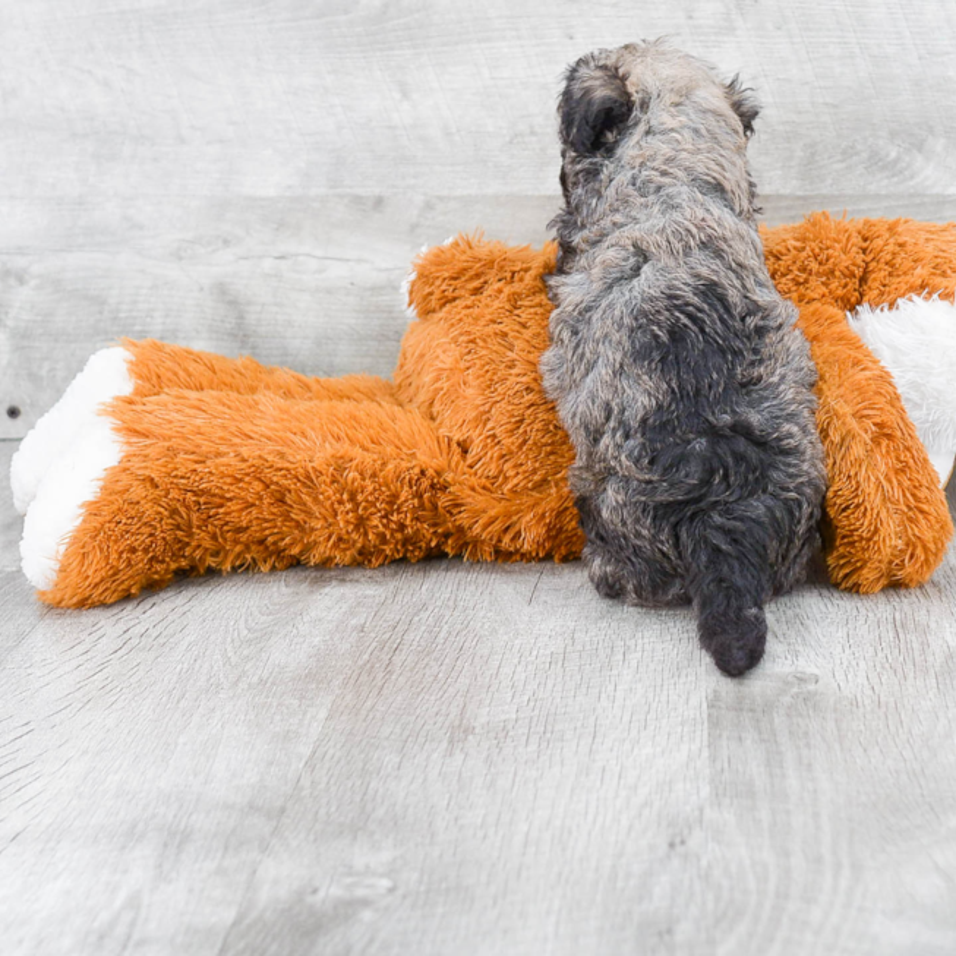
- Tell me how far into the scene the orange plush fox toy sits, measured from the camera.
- 797 mm
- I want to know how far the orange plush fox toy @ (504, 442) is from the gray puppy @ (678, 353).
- 117 mm
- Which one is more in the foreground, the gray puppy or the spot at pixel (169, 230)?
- the gray puppy
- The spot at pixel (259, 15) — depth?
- 928 mm
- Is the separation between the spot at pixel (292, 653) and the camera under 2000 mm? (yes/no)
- yes
